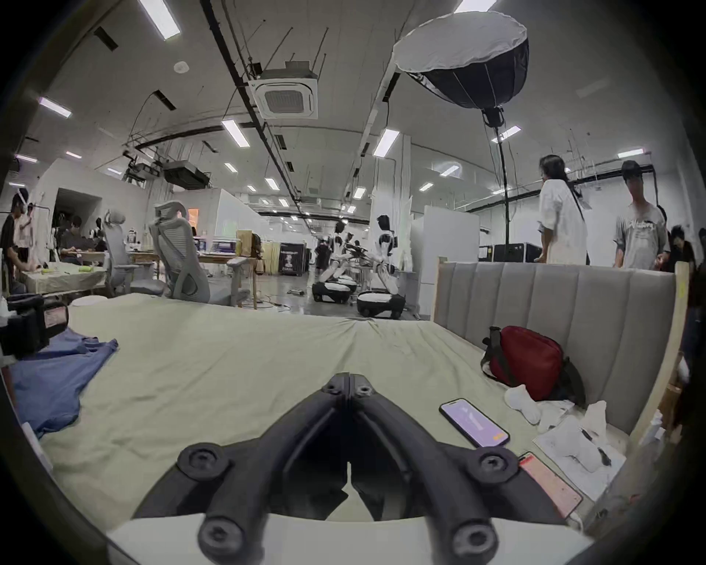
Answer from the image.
Question: I'm wondering how far pixel [485, 291] is from pixel [293, 154]. (in m) A rough figure will do. Just the number.
Answer: 7.4

Question: I'm wondering how far pixel [318, 220] is from pixel [511, 292]. (in m) A rough figure will do. Just the number.
Answer: 7.2

Question: I'm wondering how far pixel [288, 322] is from pixel [410, 101]. (in m) A rough figure will do. Just the number.
Answer: 5.5

Question: Work out how far pixel [346, 283] is from the camera's viewpoint. (in m) A rough figure will do. Just the number.
Answer: 4.2

